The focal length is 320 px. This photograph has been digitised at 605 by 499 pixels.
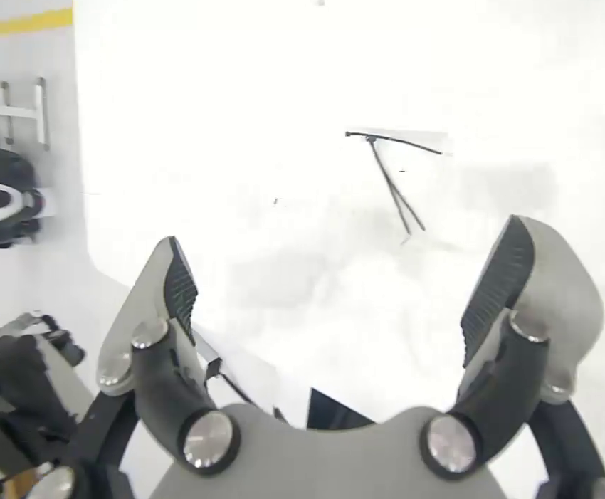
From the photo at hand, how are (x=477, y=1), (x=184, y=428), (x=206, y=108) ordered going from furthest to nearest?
(x=206, y=108)
(x=477, y=1)
(x=184, y=428)

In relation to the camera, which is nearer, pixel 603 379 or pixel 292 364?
pixel 603 379

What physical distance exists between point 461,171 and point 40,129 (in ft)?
9.67

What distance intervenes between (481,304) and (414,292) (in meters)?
0.21

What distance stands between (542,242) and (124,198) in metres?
0.62

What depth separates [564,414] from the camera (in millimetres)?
72

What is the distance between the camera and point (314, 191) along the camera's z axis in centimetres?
33.5

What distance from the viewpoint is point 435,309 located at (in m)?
0.28

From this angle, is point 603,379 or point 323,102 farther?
point 323,102

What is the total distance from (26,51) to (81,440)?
3.17m

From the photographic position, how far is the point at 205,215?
1.476 ft

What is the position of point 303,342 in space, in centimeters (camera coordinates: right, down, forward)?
(0.4, 10.7, 39.1)

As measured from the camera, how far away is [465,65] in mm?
222

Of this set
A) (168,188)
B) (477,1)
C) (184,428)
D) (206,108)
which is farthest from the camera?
(168,188)

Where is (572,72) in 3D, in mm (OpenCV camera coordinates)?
(183, -120, 186)

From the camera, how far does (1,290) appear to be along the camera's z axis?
3.41 metres

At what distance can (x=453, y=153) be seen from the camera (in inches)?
9.60

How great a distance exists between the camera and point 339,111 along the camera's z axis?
296 millimetres

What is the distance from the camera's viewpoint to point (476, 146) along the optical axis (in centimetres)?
23.2

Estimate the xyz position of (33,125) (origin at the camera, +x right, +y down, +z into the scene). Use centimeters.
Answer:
(-193.7, -92.0, 242.7)

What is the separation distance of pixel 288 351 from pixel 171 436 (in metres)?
0.35

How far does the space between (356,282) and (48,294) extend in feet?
10.82
